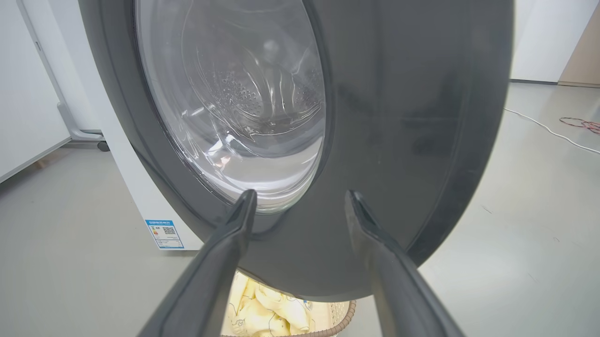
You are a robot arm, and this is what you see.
Checking point <521, 222> against point <482, 320>, the farther from the camera turns out to be point <521, 222>.
Seen from the camera, point <247, 321> lies at a depth of 15.7 inches.
A string stretched from point <538, 135> to point <235, 310> would measure 72.8 inches.
The distance between the lens and point <465, 249> is 25.1 inches.
For point <538, 135> versus point <235, 310>, the deeper object is point <538, 135>.
Point <112, 119> has a depth from the camera of 15.4 inches.
